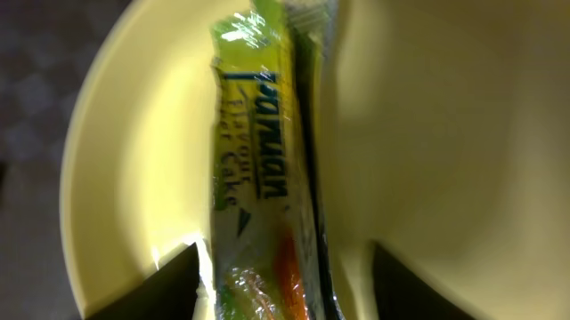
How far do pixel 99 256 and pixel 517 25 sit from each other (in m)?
0.16

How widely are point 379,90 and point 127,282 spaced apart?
0.369 ft

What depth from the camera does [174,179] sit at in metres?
0.10

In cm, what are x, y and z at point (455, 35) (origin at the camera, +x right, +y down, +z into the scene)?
(6.0, -4.3, 9.9)

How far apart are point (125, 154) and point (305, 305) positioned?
3.01 inches

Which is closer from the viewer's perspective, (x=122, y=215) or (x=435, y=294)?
(x=435, y=294)

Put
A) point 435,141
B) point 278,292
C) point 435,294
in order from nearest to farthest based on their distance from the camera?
point 435,294 < point 278,292 < point 435,141

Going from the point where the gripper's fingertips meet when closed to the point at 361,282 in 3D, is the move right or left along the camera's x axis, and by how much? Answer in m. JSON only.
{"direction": "right", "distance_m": 0.029}

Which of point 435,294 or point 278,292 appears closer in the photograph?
point 435,294

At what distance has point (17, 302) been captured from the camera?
0.11 meters

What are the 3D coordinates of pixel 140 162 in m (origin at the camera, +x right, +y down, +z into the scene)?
(-0.050, 0.001, 0.101)

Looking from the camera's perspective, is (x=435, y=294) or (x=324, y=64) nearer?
(x=435, y=294)

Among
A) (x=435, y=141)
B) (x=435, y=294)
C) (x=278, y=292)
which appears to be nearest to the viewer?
(x=435, y=294)

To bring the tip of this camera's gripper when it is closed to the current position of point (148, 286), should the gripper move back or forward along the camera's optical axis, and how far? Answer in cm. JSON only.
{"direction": "back", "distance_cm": 3.2}

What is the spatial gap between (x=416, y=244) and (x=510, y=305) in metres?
0.04

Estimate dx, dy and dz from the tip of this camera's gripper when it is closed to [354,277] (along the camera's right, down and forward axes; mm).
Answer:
(27, 10, 12)

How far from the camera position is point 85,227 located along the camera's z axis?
9.3cm

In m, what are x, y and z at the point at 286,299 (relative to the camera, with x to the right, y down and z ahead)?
(0.001, 0.040, 0.082)

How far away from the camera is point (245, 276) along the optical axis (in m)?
0.08

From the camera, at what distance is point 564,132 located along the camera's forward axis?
102mm

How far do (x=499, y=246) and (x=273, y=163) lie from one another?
90mm

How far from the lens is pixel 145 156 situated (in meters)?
0.10

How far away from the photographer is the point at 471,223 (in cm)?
10.6

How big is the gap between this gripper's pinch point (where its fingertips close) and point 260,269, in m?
0.01

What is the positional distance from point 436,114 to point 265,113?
0.06 meters

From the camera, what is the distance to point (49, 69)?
0.11m

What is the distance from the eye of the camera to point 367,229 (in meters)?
0.11
